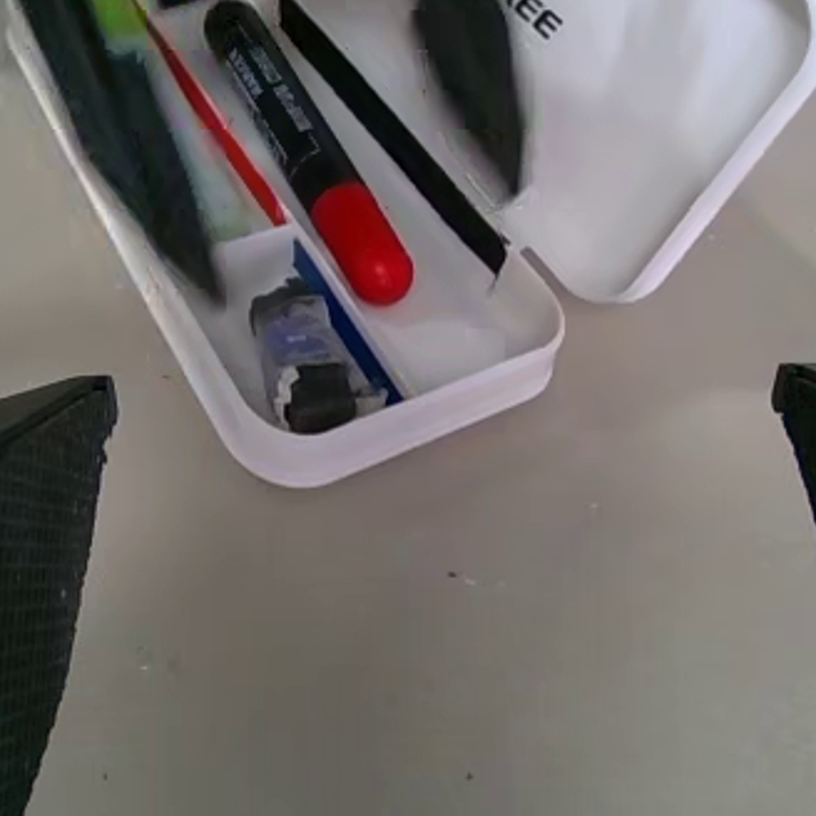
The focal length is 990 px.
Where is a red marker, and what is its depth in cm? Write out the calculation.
Position in the image: (314, 157)
Edge pixels: (281, 169), (335, 137)
Apparent size = sqrt((335 - 281)^2 + (169 - 137)^2) = 63 px
True size ≈ 1.8 cm
Depth = focal length * true size / apparent size = 990 * 1.8 / 63 = 28.3 cm
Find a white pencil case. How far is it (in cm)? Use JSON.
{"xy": [658, 31], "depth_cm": 23.5}
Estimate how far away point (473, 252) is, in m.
0.273
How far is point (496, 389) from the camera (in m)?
0.236
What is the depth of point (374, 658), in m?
0.199
